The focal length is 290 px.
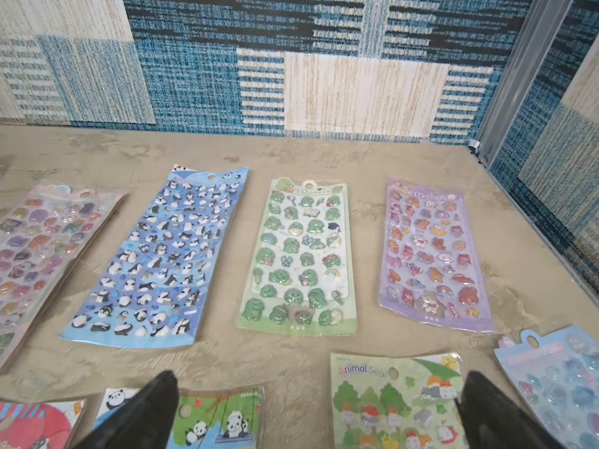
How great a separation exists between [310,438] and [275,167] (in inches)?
11.98

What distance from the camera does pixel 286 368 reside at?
211mm

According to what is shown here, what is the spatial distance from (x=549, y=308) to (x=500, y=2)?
1.270 ft

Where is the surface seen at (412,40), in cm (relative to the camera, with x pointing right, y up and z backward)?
(16.7, 25.3, -41.8)

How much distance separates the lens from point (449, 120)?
0.484 m

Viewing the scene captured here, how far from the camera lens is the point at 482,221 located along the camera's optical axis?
1.099 feet

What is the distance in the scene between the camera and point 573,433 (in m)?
0.176

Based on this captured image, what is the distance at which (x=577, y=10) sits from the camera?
0.339 meters

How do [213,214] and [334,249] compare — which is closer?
[334,249]

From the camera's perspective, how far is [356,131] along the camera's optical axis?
49.6 cm

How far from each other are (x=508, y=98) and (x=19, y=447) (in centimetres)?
63.8

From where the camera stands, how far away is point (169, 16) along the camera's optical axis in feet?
1.362

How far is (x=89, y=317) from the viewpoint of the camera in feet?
0.769

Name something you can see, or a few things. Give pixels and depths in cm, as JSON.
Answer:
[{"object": "panda sheet", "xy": [217, 438], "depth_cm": 17.9}, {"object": "blue penguin sheet", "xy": [164, 256], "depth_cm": 28.5}, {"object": "green animal sheet", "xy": [394, 420], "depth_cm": 18.6}]

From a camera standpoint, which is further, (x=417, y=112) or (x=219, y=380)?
(x=417, y=112)

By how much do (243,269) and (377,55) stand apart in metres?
0.361

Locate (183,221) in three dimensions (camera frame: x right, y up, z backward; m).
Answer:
(-0.124, 0.003, -0.322)

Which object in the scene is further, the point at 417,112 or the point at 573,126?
the point at 417,112
